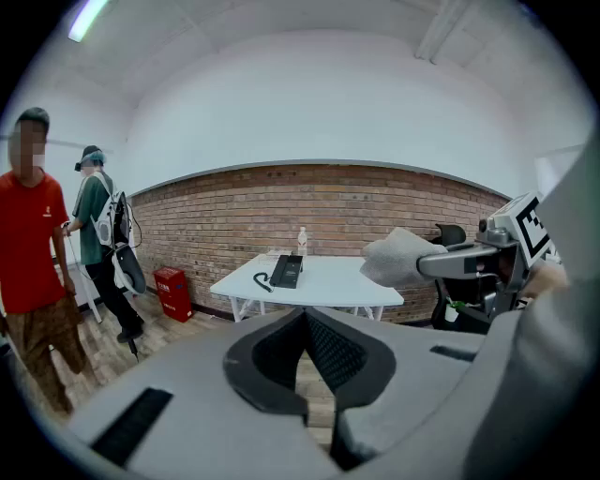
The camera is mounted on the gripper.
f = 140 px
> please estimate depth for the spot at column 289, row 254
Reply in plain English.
Depth: 1016 mm.
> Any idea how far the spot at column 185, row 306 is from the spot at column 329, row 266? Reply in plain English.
About 1560 mm.
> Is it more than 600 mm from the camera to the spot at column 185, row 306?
Yes
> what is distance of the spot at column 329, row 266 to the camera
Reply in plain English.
852 mm from the camera.
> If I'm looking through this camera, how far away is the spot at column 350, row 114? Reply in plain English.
About 758 mm from the camera.
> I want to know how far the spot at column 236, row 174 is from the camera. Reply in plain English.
1061 mm from the camera.
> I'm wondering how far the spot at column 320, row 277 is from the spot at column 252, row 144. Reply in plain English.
Straight line: 991 mm.
